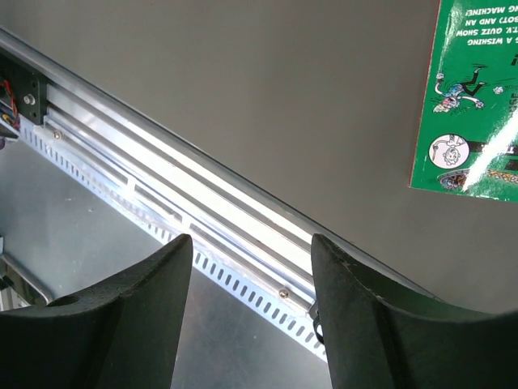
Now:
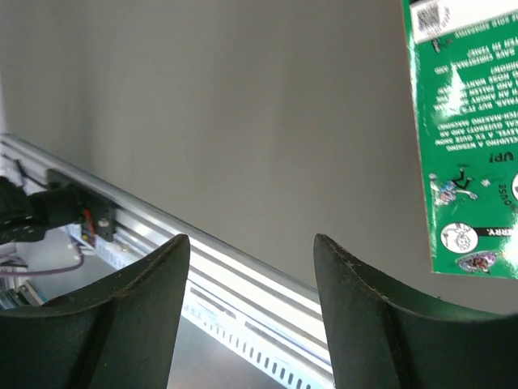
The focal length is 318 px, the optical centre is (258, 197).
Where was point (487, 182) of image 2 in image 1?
[500, 89]
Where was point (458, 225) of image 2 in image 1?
[452, 137]
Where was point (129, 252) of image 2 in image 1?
[63, 140]
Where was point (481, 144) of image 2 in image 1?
[509, 40]
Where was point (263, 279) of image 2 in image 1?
[220, 183]
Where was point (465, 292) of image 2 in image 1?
[433, 212]
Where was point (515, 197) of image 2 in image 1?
out of view
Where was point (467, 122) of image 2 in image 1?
[503, 10]
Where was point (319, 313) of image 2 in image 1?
[276, 222]
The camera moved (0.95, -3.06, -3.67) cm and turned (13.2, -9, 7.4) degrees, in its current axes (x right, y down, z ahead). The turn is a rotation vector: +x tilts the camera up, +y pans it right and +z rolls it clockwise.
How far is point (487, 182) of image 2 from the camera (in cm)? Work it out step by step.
In image 1: (500, 89)
Lens distortion: small
Without the rotation = (500, 89) rotated by (-13.2, 9, -7.4) degrees = (556, 122)
Parallax in x = 556 - 487 = 69 px
Pixels from centre = 556 - 258 = 298 px
Depth = (focal length * move right - pixels from centre * move ahead) / parallax = (318 * 0.95 - 298 * (-3.67)) / 69 = (302.1 - (-1093.66)) / 69 = 1395.76 / 69 = 20.2 cm
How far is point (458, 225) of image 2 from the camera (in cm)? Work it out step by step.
In image 1: (452, 137)
Lens distortion: small
Without the rotation = (452, 137) rotated by (-13.2, 9, -7.4) degrees = (516, 178)
Parallax in x = 516 - 458 = 58 px
Pixels from centre = 516 - 258 = 258 px
Depth = (focal length * move right - pixels from centre * move ahead) / parallax = (318 * 0.95 - 258 * (-3.67)) / 58 = (302.1 - (-946.86)) / 58 = 1248.96 / 58 = 21.5 cm
